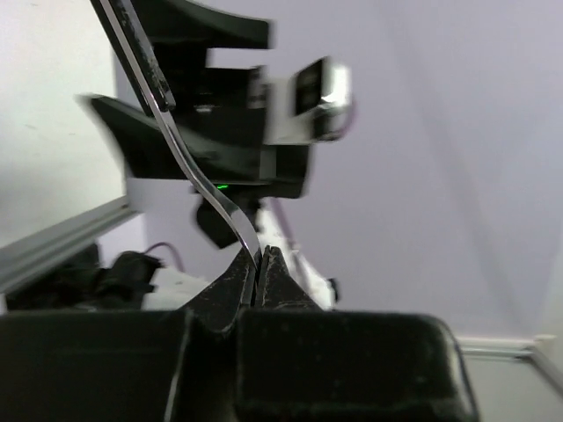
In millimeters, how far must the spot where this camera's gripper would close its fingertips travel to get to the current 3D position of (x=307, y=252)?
643

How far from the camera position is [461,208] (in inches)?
29.27

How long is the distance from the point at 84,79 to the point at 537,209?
0.926m

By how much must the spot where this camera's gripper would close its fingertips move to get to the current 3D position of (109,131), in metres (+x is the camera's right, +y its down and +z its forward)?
(-0.096, -0.068, 0.061)

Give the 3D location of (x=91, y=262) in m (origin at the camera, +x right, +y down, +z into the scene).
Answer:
(-0.318, 0.083, 0.594)

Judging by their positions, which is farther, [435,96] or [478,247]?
[478,247]

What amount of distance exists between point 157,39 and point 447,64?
611mm

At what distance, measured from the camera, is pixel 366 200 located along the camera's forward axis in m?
0.747

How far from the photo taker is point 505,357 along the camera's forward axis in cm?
80.0

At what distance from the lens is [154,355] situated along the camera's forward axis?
35mm

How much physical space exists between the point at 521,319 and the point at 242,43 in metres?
0.908

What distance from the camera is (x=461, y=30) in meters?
0.649

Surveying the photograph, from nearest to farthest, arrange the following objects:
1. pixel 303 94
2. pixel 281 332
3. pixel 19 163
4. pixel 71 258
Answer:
1. pixel 281 332
2. pixel 303 94
3. pixel 19 163
4. pixel 71 258

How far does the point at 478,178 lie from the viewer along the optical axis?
2.372 ft

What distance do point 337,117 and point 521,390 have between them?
817 mm

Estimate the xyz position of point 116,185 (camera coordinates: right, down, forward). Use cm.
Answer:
(-32.0, -5.8, 69.5)

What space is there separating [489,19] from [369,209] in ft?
1.381

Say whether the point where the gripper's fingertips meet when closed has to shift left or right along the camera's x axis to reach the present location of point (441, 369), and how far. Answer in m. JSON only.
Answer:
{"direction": "right", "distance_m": 0.020}

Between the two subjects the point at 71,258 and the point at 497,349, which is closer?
the point at 71,258

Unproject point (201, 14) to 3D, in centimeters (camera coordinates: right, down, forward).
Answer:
(-5.2, -14.2, 24.2)

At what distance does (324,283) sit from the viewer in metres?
0.500

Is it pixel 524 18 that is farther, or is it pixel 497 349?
pixel 497 349

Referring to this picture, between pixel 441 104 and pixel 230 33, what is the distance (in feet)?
1.883

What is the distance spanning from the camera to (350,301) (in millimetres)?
817

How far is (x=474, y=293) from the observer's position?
799 millimetres

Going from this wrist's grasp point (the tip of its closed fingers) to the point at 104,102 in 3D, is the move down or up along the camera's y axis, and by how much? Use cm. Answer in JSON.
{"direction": "up", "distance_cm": 7.8}

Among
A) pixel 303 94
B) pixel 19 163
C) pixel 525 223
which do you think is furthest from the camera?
pixel 525 223
